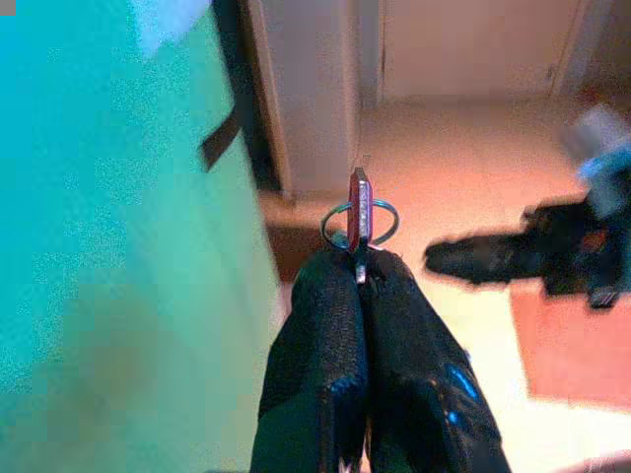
1. In this photo, does the spot at (423, 331) lie less than 3 centimeters from the point the shot was taken from?
no
2. From the spot at (444, 332), how far is the spot at (590, 289) (cm)?
Roughly 19.6 centimeters in a straight line.
3. Need depth of the spot at (285, 332) from the camera. I need it in cm.
Its depth is about 6.9 centimeters.
4. Find the depth of the spot at (444, 332). I need it in cm.
Looks like 6.7 centimeters.
5. Compute the depth of the spot at (613, 275) in camera coordinates. I need it in cm.
20.7 centimeters or so.
6. How far from the camera would you say the spot at (590, 289) is (cm)?
Maybe 21.7 centimeters.
7. what is distance between the spot at (613, 275) and the spot at (285, 332)
I need it in cm.
Estimated: 21.0 centimeters.
